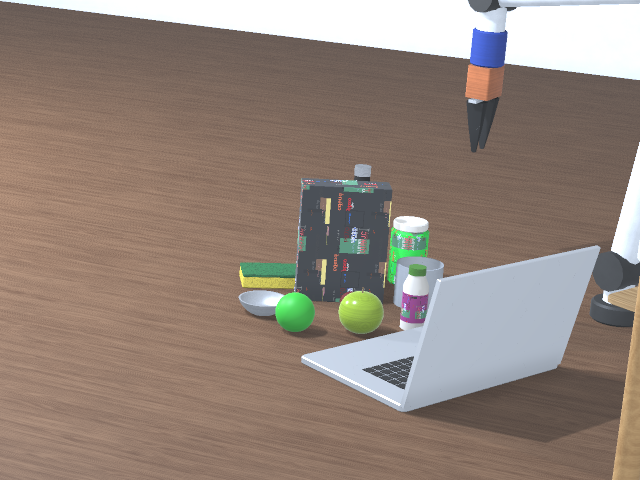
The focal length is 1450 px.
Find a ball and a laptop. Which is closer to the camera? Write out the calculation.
Ball: pixel (295, 312), depth ≈ 241.5 cm
Laptop: pixel (470, 334), depth ≈ 216.1 cm
Compare the depths: 216.1 < 241.5
Answer: laptop
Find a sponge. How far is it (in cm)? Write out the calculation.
Pixel: (267, 275)
Endpoints: (240, 274), (294, 276)
Apparent span = √((294 − 240)² + (276 − 274)²) = 54 px
Actual span ≈ 9.9 cm
Depth = focal length × actual span ÷ apparent span = 1450 × 9.9 ÷ 54 = 265.8 cm
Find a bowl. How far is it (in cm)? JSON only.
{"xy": [260, 302], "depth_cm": 256.3}
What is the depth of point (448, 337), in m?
2.128
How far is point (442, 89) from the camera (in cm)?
477.7
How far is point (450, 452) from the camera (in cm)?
202.6
